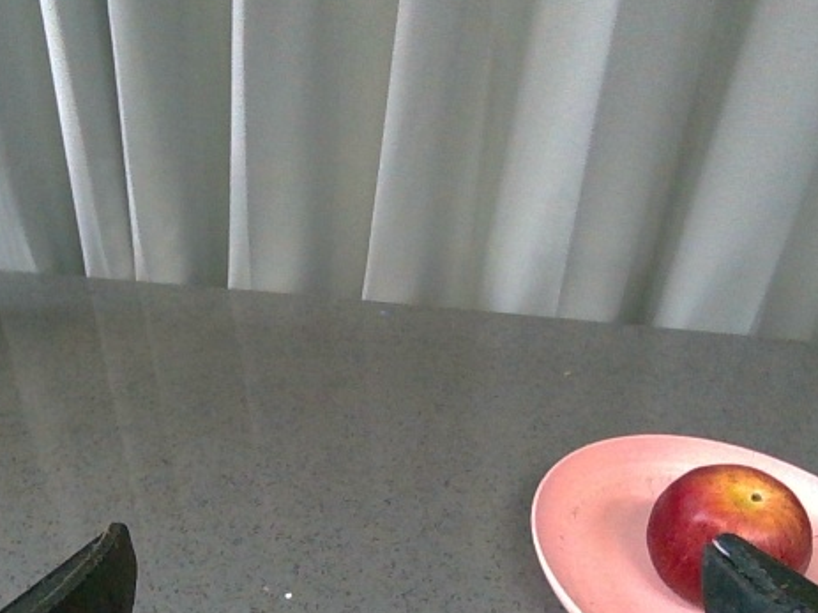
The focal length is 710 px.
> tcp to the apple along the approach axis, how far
That'd be 22.2 cm.
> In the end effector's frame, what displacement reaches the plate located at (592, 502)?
Move the gripper 15.4 cm to the right, 21.8 cm down and 29.3 cm forward.
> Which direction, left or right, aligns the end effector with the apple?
That's right.
